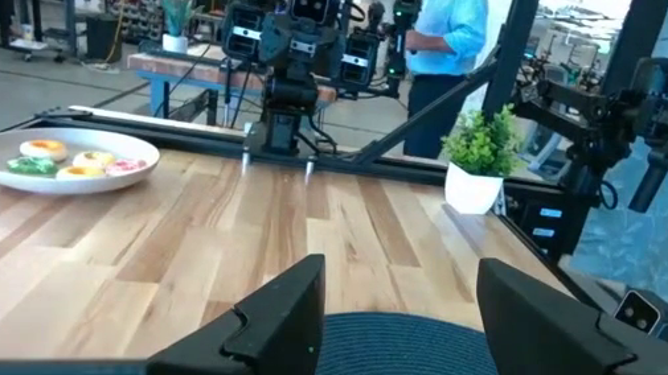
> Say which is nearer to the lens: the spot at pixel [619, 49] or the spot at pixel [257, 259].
The spot at pixel [257, 259]
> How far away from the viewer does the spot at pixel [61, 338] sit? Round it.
31 cm
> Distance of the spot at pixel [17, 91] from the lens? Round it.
397 cm
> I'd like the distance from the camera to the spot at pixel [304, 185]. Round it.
67 cm
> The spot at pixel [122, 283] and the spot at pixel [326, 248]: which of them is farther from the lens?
The spot at pixel [326, 248]
